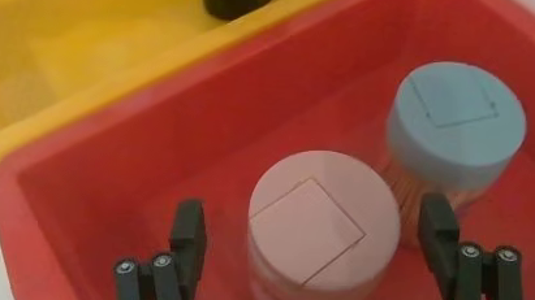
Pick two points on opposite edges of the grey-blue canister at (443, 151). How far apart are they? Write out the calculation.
True span ≈ 5.0 cm
Opposite edges: (394, 102), (484, 192)
Apparent span = √((484 - 394)² + (192 - 102)²) = 127 px
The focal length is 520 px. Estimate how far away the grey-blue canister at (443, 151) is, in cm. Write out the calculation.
Depth = focal length · true span / apparent span = 520 · 5.0 / 127 = 20.5 cm
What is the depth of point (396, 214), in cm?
16.9
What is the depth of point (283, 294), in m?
0.165
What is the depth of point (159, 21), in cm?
33.4
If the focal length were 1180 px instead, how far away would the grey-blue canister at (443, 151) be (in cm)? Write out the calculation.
Depth = focal length · true span / apparent span = 1180 · 5.0 / 127 = 46.5 cm
